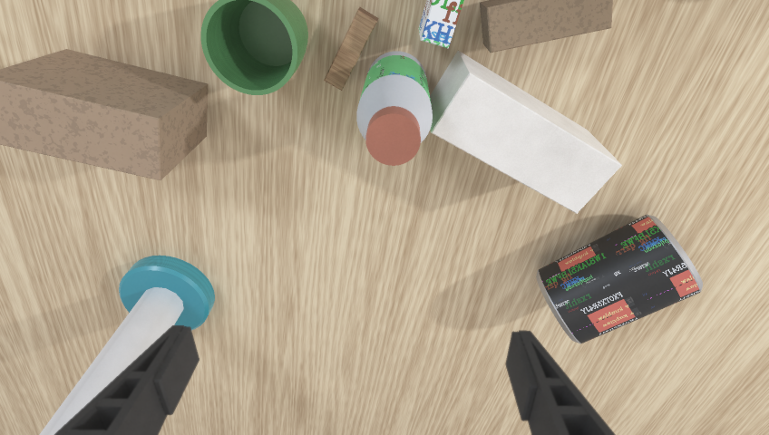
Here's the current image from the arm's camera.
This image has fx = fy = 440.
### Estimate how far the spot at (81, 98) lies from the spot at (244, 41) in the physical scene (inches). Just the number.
4

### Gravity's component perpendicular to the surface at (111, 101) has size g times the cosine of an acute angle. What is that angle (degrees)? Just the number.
89

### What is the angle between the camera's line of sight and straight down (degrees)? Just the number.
32

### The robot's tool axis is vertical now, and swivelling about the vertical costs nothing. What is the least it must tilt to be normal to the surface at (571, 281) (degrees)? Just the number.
66

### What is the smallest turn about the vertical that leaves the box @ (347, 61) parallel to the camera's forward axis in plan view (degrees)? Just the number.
26

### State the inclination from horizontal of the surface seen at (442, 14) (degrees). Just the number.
0

